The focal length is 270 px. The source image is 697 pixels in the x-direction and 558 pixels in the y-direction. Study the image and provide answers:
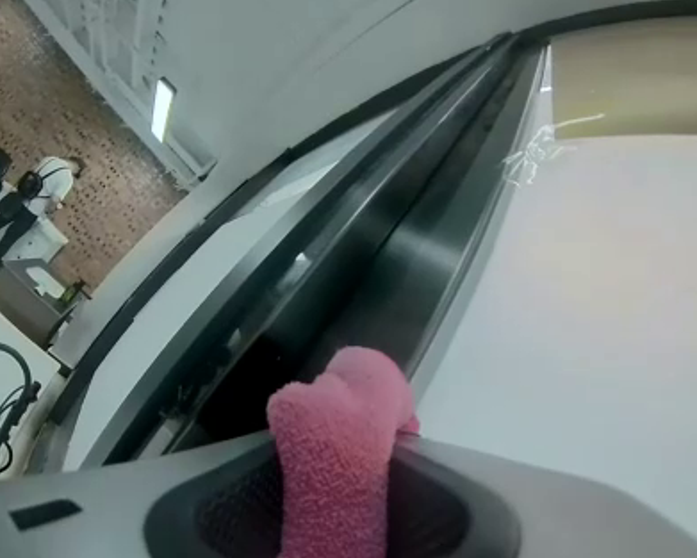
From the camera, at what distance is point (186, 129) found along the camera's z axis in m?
2.733

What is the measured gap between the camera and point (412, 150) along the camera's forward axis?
0.237 meters

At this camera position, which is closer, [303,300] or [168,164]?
[303,300]

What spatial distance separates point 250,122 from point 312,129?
71.0 cm

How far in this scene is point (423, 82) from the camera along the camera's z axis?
110.5cm

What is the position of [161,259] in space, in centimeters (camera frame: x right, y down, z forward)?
(-170.3, -19.9, 215.9)

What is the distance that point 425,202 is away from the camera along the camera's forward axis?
0.754 ft

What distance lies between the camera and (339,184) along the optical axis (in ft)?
0.786

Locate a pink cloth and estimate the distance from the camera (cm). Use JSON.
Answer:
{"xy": [337, 471], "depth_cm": 7.0}

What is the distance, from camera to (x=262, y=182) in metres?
1.901

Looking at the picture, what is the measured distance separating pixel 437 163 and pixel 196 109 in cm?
310.4

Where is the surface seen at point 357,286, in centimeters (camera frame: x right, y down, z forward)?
(0.6, 0.5, 19.3)

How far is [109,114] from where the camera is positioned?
2.482 meters

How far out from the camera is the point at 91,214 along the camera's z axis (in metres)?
2.530

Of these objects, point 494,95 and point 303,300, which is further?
point 494,95

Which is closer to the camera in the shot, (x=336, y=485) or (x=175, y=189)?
(x=336, y=485)

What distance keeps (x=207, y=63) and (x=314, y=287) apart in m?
2.633

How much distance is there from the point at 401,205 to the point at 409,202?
10 mm
